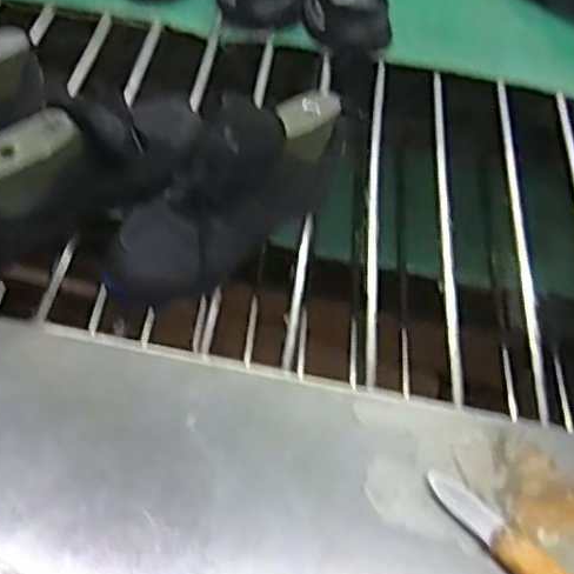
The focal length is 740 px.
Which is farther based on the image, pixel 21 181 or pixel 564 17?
pixel 564 17

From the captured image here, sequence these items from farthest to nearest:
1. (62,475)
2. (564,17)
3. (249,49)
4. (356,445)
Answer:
(564,17) → (249,49) → (356,445) → (62,475)

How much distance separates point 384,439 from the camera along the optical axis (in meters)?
0.55

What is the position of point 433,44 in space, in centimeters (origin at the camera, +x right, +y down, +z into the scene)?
(17.4, -29.8, 94.2)

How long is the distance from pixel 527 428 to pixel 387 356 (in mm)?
512

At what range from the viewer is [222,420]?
536mm

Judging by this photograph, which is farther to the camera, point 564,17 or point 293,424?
point 564,17

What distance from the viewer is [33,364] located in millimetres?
550

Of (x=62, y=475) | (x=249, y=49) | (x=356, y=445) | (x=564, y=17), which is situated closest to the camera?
(x=62, y=475)

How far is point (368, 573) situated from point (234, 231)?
0.28m

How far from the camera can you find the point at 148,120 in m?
0.70

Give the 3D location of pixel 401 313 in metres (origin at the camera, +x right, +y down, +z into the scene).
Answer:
(0.161, 0.038, 1.116)

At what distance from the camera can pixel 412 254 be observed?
1150mm

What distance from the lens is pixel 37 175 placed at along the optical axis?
1.853 ft

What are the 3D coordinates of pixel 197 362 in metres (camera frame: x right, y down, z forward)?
(-0.071, 0.059, 0.573)

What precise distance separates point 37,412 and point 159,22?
54.9cm

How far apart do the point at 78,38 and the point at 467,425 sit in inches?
24.80

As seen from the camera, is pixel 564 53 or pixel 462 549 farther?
pixel 564 53

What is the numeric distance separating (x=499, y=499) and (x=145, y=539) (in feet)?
0.80

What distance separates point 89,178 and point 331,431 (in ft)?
0.94

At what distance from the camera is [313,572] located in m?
0.49

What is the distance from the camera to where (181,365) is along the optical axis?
563mm

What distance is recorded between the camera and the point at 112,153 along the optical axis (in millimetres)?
596
